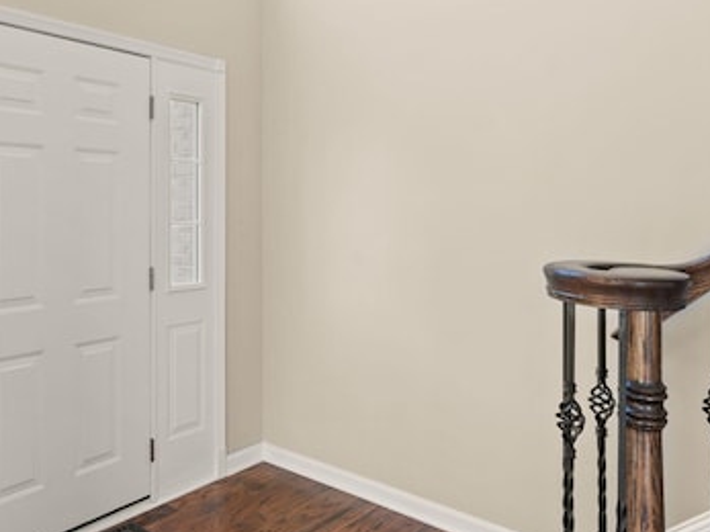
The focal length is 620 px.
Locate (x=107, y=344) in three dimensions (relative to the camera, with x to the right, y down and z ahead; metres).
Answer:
(-1.14, 0.36, 2.78)

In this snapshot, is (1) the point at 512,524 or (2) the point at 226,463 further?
(2) the point at 226,463

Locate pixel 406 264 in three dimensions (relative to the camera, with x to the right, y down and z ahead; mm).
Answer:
(229, -10, 2976)

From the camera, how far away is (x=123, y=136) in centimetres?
274

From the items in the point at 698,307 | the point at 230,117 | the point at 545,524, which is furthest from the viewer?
the point at 230,117

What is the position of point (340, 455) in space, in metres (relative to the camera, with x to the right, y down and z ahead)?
(-0.09, 0.97, 3.28)

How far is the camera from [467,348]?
9.27 ft

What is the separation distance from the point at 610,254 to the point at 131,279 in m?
2.05

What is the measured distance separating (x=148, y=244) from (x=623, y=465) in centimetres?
232

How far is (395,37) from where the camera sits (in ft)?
9.53

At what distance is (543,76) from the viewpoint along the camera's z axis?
8.35 ft

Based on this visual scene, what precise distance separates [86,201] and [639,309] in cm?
227

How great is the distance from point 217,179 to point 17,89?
1.09 meters

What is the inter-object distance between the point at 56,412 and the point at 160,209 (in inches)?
40.2

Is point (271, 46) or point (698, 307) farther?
point (271, 46)

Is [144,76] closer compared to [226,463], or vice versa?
[144,76]

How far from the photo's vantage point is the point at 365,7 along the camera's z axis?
300 cm

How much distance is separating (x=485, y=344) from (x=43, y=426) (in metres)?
1.91

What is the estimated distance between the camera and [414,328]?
298 centimetres

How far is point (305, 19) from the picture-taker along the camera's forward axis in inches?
127

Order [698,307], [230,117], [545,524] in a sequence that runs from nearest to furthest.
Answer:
[698,307] → [545,524] → [230,117]

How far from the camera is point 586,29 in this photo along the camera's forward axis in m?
2.44

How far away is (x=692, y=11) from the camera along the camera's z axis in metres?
2.24
